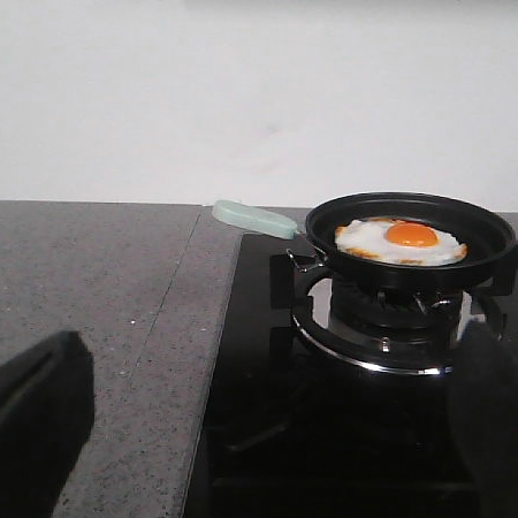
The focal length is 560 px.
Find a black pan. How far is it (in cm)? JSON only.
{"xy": [414, 276], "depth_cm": 38.8}
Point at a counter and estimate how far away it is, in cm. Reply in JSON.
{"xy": [47, 277], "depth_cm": 55.5}
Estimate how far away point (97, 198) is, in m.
0.740
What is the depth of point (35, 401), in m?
0.083
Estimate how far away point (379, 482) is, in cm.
33.1
